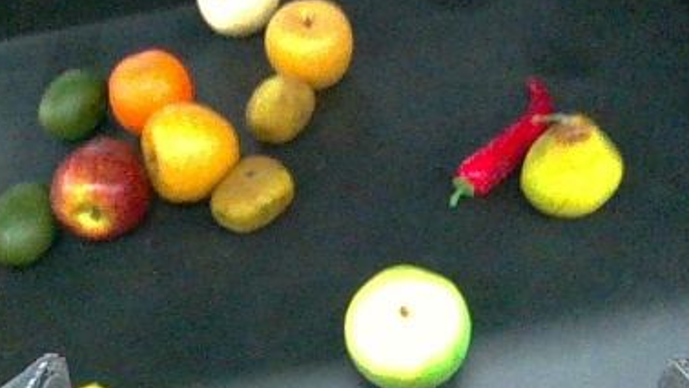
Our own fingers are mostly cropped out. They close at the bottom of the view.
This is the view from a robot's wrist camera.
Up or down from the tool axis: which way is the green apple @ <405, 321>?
Down.
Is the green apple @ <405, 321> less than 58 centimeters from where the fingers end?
Yes.
